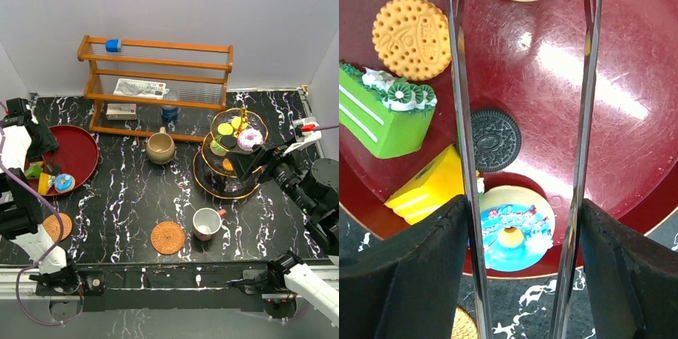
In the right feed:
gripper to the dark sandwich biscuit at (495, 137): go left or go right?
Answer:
Pretty sure it's left.
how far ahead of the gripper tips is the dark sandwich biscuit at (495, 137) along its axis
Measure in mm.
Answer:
Approx. 74 mm.
